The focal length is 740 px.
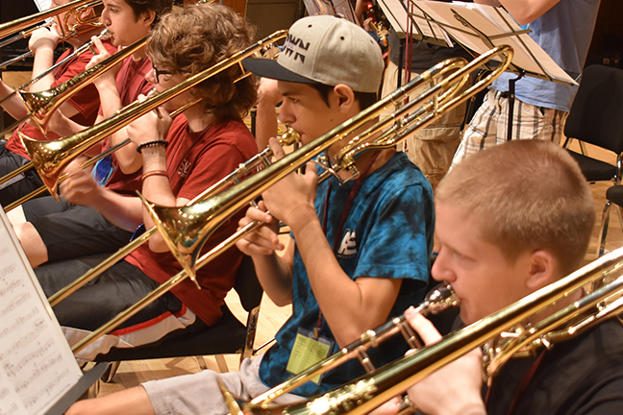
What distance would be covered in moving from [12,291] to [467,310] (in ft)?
2.25

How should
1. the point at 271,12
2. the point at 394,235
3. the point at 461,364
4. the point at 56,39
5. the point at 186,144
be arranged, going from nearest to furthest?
the point at 461,364, the point at 394,235, the point at 186,144, the point at 56,39, the point at 271,12

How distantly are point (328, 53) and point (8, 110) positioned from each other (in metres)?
1.94

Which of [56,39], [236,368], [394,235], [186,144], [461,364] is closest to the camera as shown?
[461,364]

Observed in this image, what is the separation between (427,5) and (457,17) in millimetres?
176

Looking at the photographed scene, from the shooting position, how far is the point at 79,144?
1.98 metres

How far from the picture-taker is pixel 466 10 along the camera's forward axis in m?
2.31

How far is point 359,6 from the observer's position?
4913 mm

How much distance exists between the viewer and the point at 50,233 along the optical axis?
2277 mm

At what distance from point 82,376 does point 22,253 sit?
0.70ft

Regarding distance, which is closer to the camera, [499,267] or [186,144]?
[499,267]

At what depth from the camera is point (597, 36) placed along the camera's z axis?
25.0 feet

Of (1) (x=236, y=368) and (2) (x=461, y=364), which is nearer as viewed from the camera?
(2) (x=461, y=364)

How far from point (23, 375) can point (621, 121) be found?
2834 millimetres

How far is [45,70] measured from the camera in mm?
3267

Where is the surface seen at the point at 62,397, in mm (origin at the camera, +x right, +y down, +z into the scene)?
(-374, 285, 1090)

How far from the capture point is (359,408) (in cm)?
88

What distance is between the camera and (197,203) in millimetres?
1422

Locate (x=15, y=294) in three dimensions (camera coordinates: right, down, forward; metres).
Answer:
(-0.43, 0.13, 1.06)

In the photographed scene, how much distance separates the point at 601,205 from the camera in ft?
14.3

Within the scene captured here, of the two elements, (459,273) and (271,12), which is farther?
(271,12)

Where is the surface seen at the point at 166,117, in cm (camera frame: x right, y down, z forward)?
(-42, -26, 213)

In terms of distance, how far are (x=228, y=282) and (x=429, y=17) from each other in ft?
4.64
